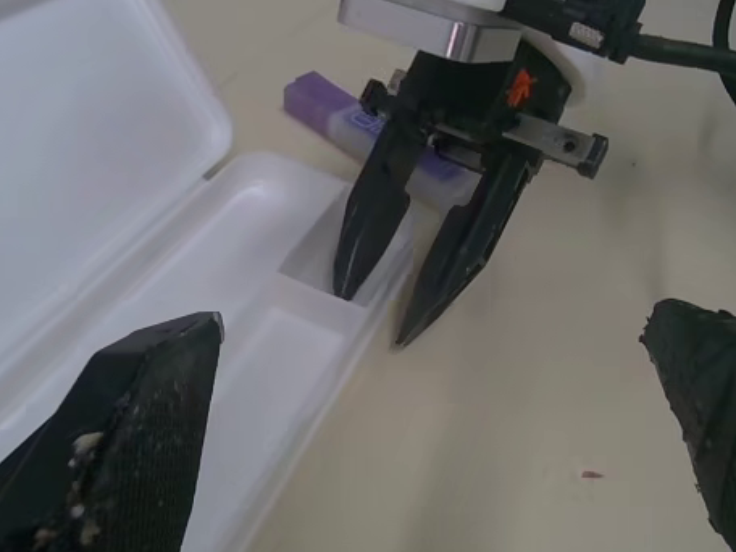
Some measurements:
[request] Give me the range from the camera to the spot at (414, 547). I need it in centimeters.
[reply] 18.0 centimeters.
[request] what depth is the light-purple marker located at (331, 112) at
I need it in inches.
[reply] 11.9 inches.
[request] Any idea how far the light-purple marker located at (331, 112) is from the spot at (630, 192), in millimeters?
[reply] 150 millimeters.
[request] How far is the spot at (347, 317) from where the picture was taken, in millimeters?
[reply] 230 millimeters.
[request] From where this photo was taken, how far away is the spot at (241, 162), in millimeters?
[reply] 291 millimeters.
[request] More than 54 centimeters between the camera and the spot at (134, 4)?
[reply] No.
